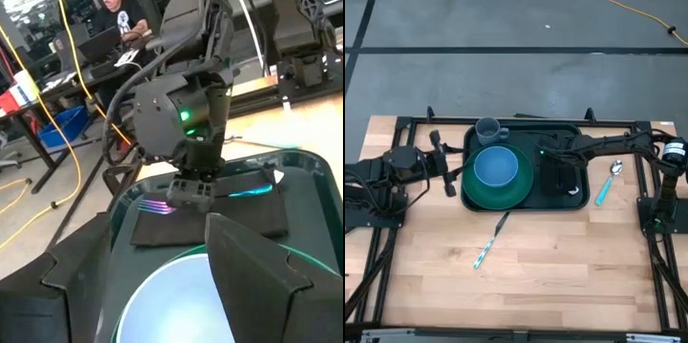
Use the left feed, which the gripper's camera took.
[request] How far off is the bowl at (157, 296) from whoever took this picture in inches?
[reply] 12.7
